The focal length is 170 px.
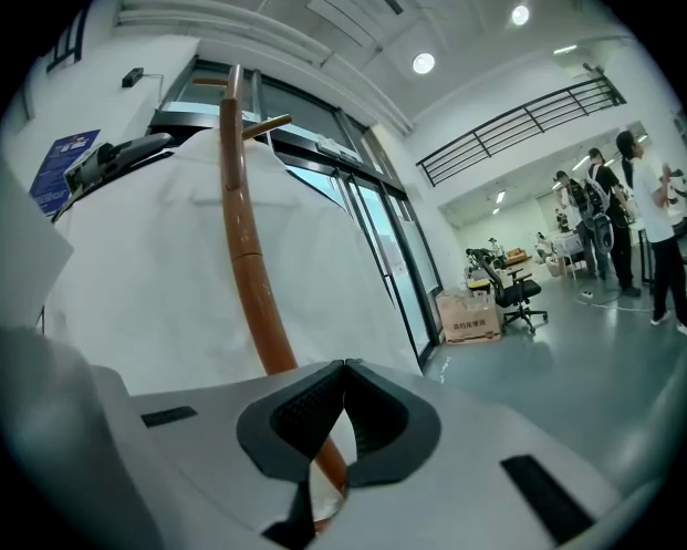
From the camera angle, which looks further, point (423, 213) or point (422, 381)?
point (423, 213)

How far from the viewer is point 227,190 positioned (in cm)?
14.7

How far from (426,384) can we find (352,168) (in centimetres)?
222.6

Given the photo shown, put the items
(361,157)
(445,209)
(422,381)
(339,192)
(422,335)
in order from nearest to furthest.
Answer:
(422,381) < (339,192) < (422,335) < (361,157) < (445,209)

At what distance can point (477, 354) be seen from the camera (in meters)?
1.459

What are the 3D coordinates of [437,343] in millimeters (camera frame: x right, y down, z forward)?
(1302, 955, 2039)

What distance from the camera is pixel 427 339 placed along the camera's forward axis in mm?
2052

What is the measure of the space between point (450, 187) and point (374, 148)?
2.014 metres

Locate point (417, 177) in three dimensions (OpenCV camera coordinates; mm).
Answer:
(1634, -2161, 3203)

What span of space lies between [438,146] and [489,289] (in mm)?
3595

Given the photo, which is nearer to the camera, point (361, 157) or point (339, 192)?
point (339, 192)

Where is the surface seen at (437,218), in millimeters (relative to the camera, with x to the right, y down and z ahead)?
(1950, -1176, 3093)

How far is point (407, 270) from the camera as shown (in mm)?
2154

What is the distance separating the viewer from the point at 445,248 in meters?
2.835

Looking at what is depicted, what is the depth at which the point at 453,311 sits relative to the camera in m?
1.887

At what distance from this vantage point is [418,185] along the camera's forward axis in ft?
9.797

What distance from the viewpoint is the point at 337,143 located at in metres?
2.293

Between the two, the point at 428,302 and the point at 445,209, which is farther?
the point at 445,209

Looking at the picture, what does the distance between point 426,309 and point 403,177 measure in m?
2.617

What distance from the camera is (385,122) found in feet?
10.219

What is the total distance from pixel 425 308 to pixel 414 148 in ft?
13.713

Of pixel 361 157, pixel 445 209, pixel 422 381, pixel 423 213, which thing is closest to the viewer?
pixel 422 381

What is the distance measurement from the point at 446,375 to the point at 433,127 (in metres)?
5.286
